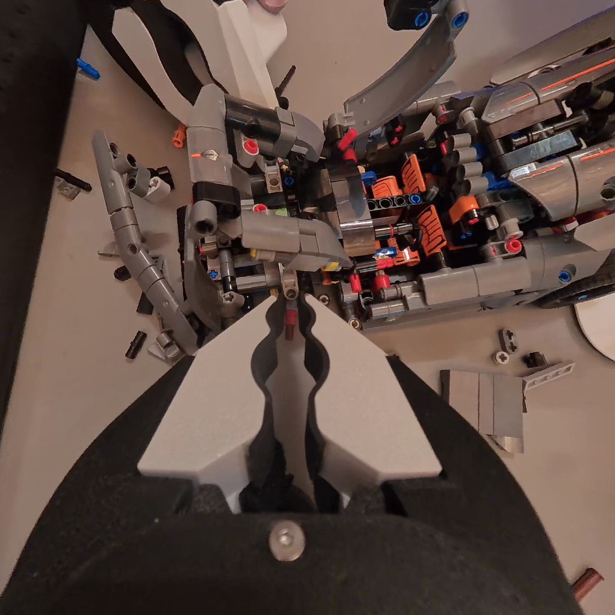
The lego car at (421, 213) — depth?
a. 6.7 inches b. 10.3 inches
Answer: a
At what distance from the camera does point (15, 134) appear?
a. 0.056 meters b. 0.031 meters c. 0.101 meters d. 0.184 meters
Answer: d
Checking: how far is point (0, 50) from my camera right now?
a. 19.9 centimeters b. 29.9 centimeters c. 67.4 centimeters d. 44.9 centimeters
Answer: a
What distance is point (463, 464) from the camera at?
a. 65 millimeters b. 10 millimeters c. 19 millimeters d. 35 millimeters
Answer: a
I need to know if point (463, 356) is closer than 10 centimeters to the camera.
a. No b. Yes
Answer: a
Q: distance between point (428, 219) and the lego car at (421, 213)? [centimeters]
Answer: 0.6 centimeters
